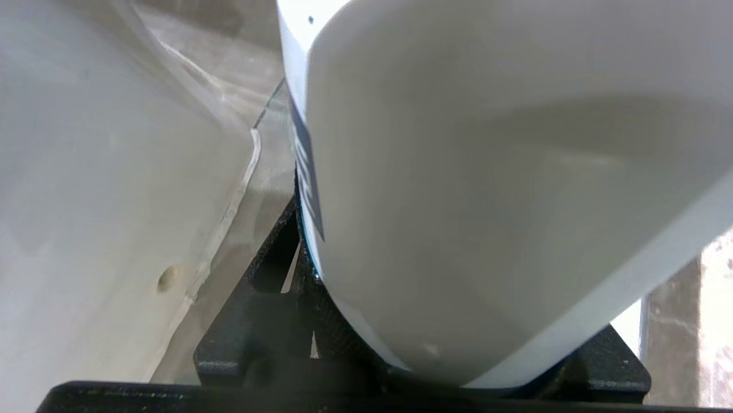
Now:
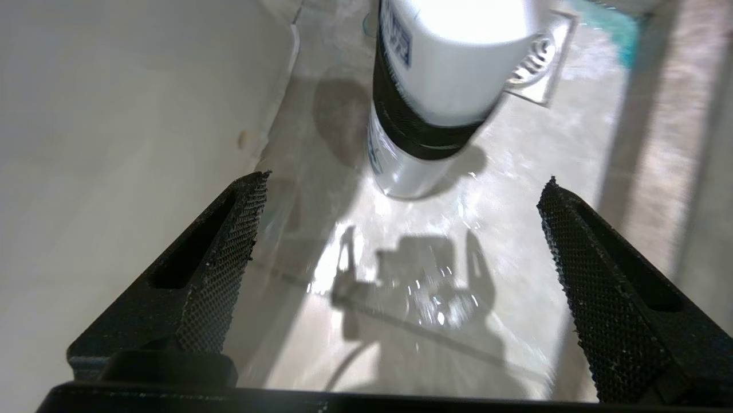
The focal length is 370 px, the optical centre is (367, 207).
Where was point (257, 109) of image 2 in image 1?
[195, 234]
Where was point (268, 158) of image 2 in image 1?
[206, 297]
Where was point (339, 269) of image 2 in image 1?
out of view
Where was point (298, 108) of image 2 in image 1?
[253, 229]
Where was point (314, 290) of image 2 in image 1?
out of view
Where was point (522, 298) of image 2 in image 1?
out of view
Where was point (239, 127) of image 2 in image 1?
[164, 262]
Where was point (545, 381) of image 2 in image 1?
out of view
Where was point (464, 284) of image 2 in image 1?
out of view
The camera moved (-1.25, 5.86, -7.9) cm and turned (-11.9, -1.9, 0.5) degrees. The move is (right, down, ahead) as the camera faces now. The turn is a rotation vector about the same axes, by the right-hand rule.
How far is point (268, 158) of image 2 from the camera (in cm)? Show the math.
In image 1: (206, 297)
Lens distortion: small
With the camera's turn undone = (206, 297) rotated by (11.9, 1.9, -0.5) degrees = (225, 219)
Shift in y = 219 - 158 = 61 px
Pixels from centre = 219 - 207 = 12 px
Depth = (focal length * move down - pixels from centre * move ahead) / shift = (370 * 5.86 - 12 * (-7.9)) / 61 = (2168.2 - (-94.8)) / 61 = 2263 / 61 = 37.1 cm
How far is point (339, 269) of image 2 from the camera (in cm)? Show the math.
In image 1: out of view, so can't triangulate
Depth: about 34.2 cm
